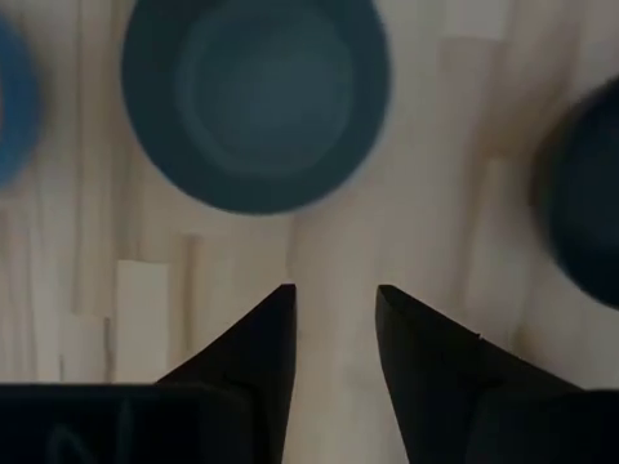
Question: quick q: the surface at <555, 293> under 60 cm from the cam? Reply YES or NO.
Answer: YES

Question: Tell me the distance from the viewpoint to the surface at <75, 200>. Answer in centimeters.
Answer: 31.0

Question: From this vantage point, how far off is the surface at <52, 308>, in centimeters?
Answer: 32.9

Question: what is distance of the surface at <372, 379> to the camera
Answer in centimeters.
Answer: 33.9

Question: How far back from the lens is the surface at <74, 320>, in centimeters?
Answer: 33.1

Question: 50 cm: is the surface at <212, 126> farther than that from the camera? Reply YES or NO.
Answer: NO

